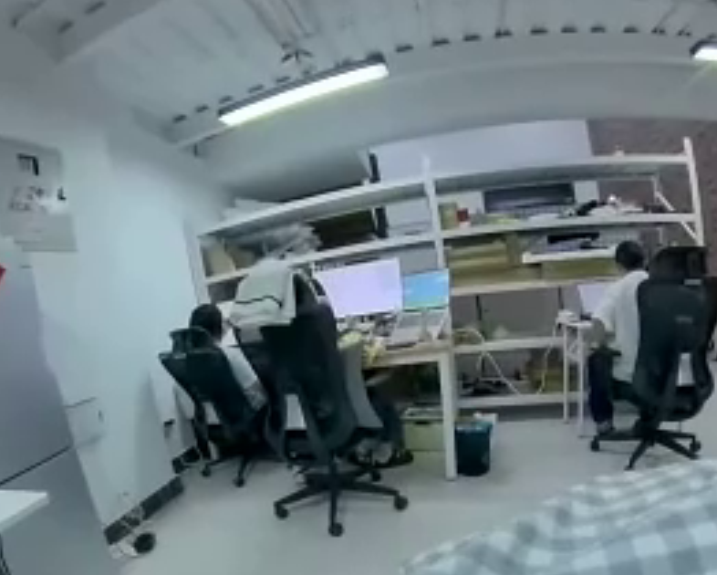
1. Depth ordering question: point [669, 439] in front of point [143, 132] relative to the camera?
yes
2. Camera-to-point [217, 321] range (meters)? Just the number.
2.34
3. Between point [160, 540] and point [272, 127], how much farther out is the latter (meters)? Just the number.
2.40
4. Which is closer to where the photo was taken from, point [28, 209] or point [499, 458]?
point [28, 209]
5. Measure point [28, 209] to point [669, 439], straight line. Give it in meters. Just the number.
3.52
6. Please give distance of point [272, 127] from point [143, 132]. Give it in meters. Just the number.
1.24
